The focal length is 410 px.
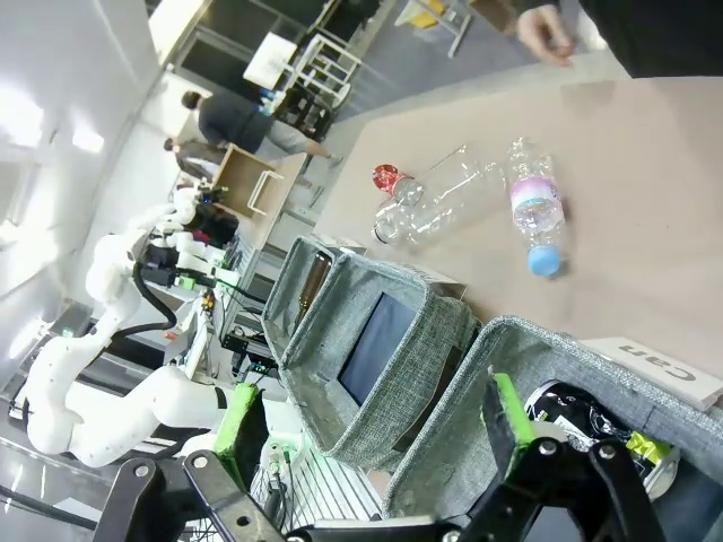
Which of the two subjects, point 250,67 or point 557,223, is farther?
point 250,67

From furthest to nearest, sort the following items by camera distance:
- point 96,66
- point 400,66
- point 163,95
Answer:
point 163,95, point 400,66, point 96,66

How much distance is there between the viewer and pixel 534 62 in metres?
2.097

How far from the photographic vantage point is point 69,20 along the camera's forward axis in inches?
86.76

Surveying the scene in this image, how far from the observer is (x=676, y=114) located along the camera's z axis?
0.305 m

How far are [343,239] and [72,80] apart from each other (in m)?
3.585

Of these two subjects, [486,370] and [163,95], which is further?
[163,95]

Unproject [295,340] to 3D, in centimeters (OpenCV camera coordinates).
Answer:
(-10.9, 10.0, 65.7)

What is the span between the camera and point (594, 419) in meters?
0.256

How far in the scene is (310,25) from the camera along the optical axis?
5070mm

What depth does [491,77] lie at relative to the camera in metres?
2.446

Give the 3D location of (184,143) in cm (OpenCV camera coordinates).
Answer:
(-209.7, -159.6, 434.6)

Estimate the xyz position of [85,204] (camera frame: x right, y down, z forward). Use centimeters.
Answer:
(-317.7, -85.2, 389.6)

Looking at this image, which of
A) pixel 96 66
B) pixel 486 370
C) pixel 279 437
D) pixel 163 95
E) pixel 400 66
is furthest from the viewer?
pixel 163 95

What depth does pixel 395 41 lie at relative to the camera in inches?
179.58

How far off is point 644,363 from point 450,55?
3.574 meters

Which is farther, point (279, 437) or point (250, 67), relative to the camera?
point (250, 67)

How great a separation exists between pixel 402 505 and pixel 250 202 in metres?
2.239

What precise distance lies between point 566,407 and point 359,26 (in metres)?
6.806

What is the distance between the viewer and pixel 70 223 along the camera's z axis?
12.143 feet

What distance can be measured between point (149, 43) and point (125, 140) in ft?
4.103

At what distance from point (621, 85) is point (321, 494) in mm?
930

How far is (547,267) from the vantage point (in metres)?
0.371
